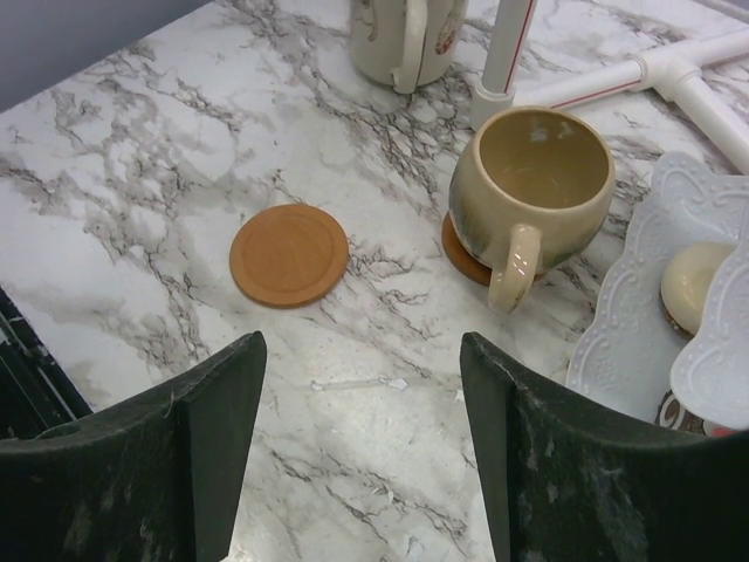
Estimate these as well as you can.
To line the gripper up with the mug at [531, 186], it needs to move 11.7 cm right.
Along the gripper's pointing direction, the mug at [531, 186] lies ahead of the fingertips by 18.3 cm.
